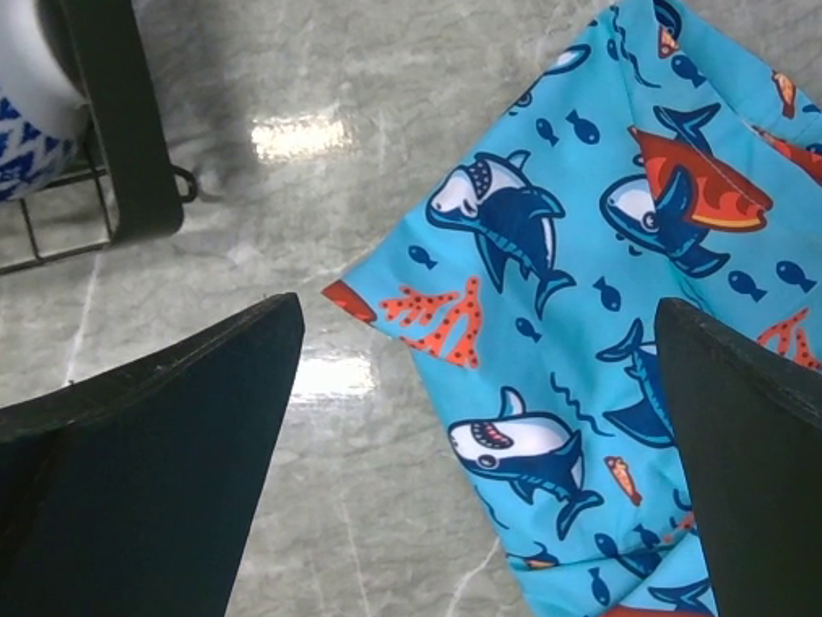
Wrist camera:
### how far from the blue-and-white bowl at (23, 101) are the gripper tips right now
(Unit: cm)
About 19 cm.

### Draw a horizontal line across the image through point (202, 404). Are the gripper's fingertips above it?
Yes.

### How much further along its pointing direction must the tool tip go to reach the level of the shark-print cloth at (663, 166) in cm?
11 cm along the approach axis.

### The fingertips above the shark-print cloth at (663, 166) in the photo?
No.

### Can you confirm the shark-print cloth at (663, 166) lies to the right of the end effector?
yes

